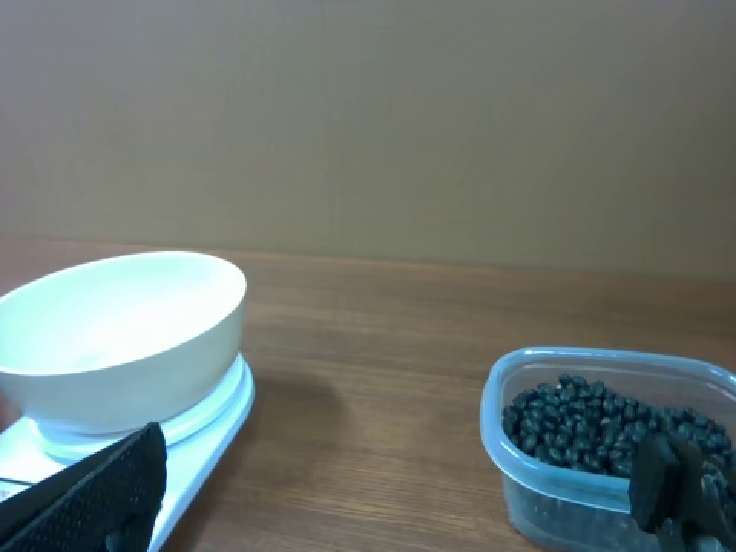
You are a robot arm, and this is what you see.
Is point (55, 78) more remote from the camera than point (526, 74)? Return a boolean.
true

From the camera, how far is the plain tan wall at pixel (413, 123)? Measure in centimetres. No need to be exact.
57

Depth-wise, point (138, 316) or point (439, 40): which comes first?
point (138, 316)

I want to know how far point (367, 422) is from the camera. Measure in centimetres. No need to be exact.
37

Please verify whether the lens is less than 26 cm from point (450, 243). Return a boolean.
false

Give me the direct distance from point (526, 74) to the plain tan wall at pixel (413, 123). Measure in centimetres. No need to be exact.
14

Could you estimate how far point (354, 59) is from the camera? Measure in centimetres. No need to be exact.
56

